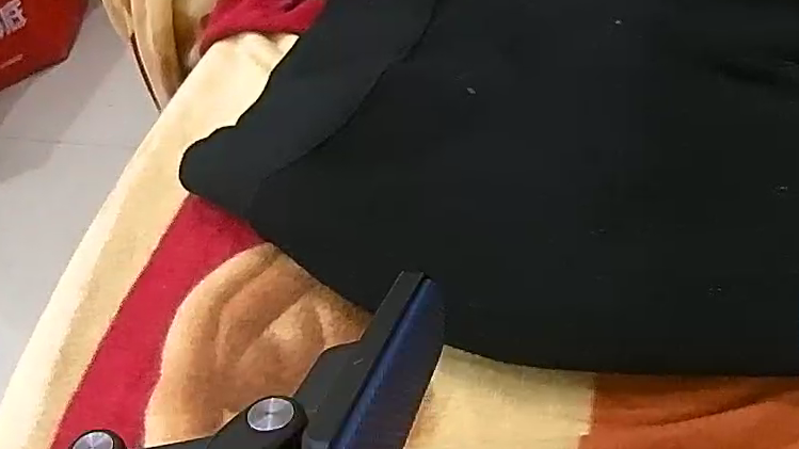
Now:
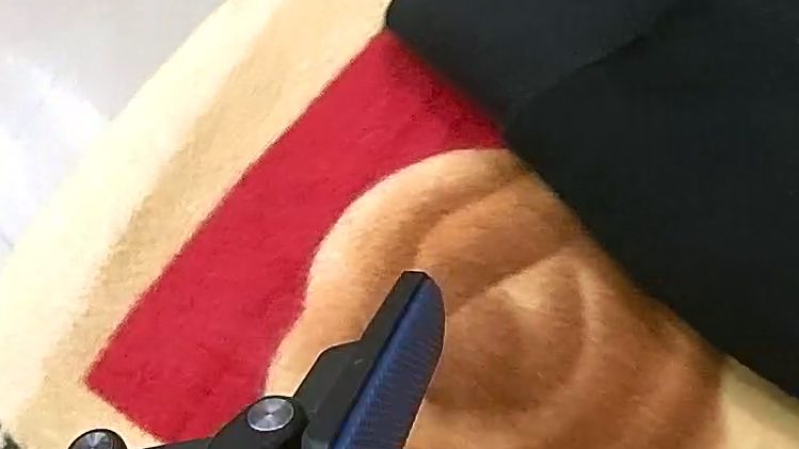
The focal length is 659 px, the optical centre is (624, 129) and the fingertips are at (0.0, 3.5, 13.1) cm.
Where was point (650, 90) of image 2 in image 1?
[337, 169]
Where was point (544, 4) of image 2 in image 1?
[268, 138]
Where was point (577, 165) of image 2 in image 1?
[299, 236]
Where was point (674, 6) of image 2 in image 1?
[363, 104]
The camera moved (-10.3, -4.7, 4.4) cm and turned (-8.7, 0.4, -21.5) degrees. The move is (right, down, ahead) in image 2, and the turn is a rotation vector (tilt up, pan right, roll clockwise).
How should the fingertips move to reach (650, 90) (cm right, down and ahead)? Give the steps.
In image 1: (337, 169)
Lens distortion: too large to triangulate
Depth by eye ≈ 17.2 cm
Right of the camera = (x - centre x) * depth / focal length = (650 - 624) * 17.2 / 659 = 0.7 cm
Down from the camera = (y - centre y) * depth / focal length = (90 - 129) * 17.2 / 659 = -1.0 cm
Offset = (right, down, depth) - fingertips = (0.7, -1.0, 17.2) - (0.0, 3.5, 13.1) = (0.7, -4.5, 4.1) cm
Between the fingers? no
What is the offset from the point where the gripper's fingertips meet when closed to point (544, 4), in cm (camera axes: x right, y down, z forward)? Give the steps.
In image 1: (268, 138)
Lens distortion: too large to triangulate
Depth by eye ≈ 17.9 cm
Right of the camera = (x - centre x) * depth / focal length = (544 - 624) * 17.9 / 659 = -2.2 cm
Down from the camera = (y - centre y) * depth / focal length = (4 - 129) * 17.9 / 659 = -3.4 cm
Offset = (right, down, depth) - fingertips = (-2.2, -3.4, 17.9) - (0.0, 3.5, 13.1) = (-2.2, -6.9, 4.8) cm
Between the fingers? no
